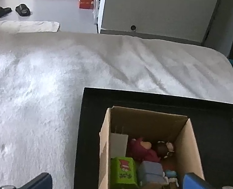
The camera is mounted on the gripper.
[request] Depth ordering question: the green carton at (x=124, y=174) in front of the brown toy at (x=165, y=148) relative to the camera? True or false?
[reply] True.
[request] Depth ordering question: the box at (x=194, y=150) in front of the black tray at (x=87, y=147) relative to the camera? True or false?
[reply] True.
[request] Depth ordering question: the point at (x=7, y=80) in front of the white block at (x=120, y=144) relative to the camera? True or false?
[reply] False.
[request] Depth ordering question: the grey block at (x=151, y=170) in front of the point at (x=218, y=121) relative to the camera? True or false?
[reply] True.
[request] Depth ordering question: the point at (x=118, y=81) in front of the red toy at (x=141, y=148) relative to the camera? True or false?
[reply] False.
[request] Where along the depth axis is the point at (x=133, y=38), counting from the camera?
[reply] 777 mm.
